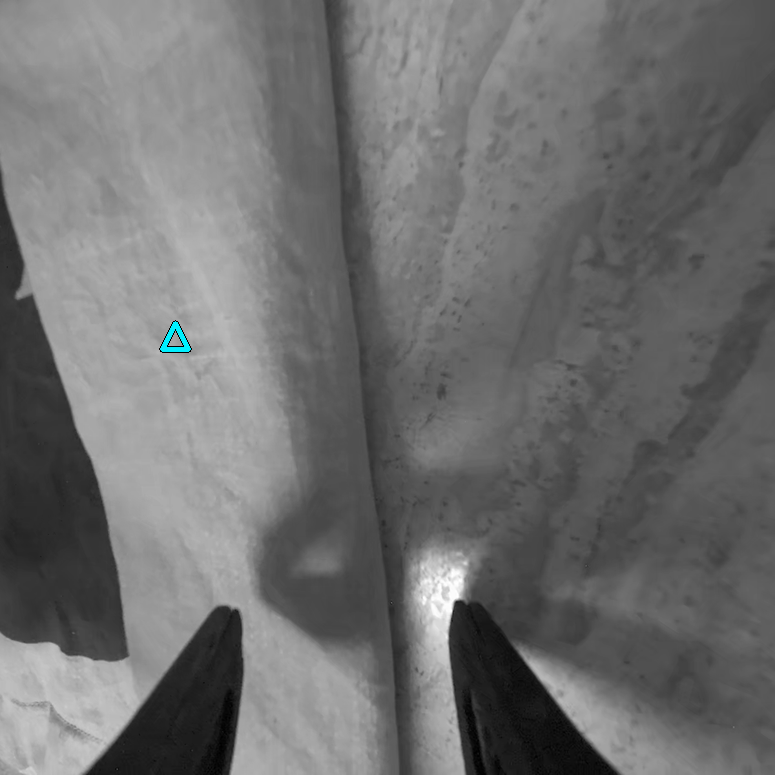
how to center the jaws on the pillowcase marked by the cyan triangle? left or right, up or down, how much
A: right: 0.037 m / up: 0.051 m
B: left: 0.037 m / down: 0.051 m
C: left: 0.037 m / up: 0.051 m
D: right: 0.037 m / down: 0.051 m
C
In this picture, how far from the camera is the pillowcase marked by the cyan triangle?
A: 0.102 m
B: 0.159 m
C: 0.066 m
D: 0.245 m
A
